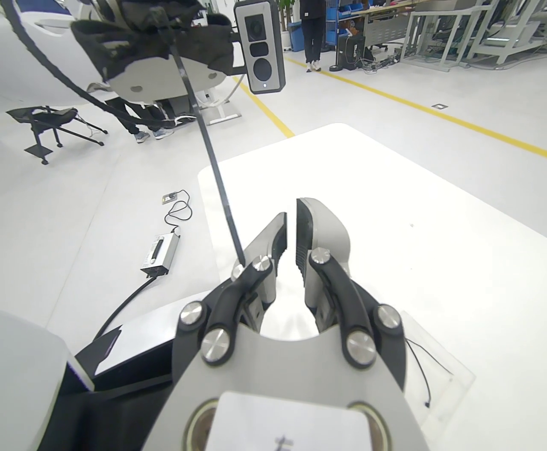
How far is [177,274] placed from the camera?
115.9 cm

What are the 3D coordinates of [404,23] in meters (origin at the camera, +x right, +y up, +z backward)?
(1.884, 3.073, -3.120)

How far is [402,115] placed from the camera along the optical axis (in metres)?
2.08

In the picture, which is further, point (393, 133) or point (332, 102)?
point (332, 102)

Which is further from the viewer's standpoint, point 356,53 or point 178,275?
point 356,53

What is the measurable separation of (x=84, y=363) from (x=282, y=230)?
0.92 metres

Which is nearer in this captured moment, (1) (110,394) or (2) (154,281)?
(1) (110,394)

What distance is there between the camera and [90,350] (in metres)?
0.62

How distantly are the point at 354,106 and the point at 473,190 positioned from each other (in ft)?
5.52

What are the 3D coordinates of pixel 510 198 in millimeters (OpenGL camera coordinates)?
(1412, 81, -1216)

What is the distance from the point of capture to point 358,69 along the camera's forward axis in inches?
131.75

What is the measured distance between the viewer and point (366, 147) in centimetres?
62.6

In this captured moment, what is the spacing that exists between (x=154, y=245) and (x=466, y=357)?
150.1 centimetres

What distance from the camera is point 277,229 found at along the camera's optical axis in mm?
107

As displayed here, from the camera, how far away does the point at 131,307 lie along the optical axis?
1056 millimetres

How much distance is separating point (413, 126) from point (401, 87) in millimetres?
1078

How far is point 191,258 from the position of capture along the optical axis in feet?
4.02
